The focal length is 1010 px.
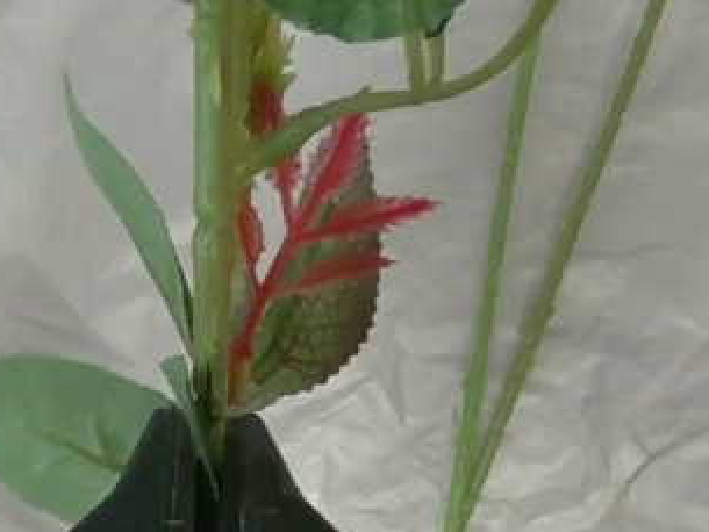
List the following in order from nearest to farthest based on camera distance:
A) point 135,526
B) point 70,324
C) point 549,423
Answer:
point 135,526 → point 549,423 → point 70,324

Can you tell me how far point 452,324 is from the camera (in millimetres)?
330

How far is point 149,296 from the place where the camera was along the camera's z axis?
0.353 m

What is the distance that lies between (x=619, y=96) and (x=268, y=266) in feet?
0.737

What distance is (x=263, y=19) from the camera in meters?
0.110

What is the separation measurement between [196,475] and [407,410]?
0.222 meters

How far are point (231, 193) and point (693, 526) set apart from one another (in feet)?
0.728

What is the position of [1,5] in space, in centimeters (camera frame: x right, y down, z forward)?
(-13.9, -10.3, 38.4)

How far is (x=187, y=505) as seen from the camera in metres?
0.102

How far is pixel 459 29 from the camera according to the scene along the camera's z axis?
1.116ft

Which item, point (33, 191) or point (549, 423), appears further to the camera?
point (33, 191)

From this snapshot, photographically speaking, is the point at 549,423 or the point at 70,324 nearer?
the point at 549,423

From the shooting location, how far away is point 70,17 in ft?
1.235

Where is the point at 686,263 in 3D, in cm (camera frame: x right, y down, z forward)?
(9.7, 0.0, 31.4)

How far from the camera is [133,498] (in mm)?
102

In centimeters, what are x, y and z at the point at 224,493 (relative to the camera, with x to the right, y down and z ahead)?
(-1.4, 2.5, 10.7)

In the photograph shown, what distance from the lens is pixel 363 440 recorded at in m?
0.331

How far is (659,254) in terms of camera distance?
1.037ft

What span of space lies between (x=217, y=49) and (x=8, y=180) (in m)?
0.289

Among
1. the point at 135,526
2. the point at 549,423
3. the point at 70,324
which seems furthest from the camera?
the point at 70,324

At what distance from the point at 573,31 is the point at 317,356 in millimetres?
226

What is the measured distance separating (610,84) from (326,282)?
22.0 cm
